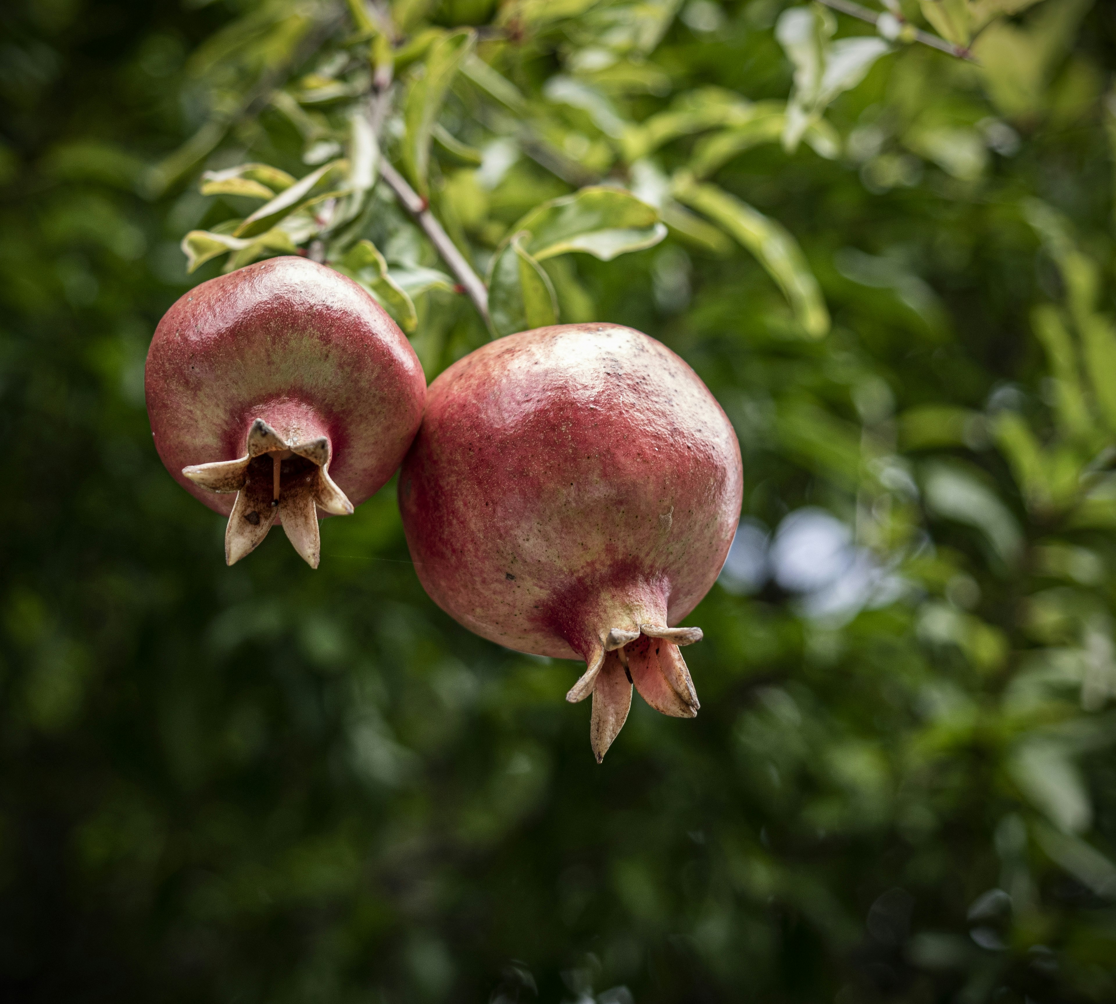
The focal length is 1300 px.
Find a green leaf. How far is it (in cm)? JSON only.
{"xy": [431, 102], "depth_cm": 37.2}
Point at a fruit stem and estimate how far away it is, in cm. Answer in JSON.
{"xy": [423, 205], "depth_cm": 37.0}
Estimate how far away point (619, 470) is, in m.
0.275
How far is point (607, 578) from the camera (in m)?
0.280
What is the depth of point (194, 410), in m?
0.276
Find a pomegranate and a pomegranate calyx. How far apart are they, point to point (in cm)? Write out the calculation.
Pomegranate: pixel (577, 508), depth ≈ 27.5 cm
Pomegranate calyx: pixel (273, 492), depth ≈ 28.0 cm
Offset in the image plane ≈ 6.5 cm
Depth offset = 28.0 - 27.5 = 0.5 cm
Distance = √(offset in the image plane² + depth offset²) = √(6.5² + 0.5²) = 6.5 cm
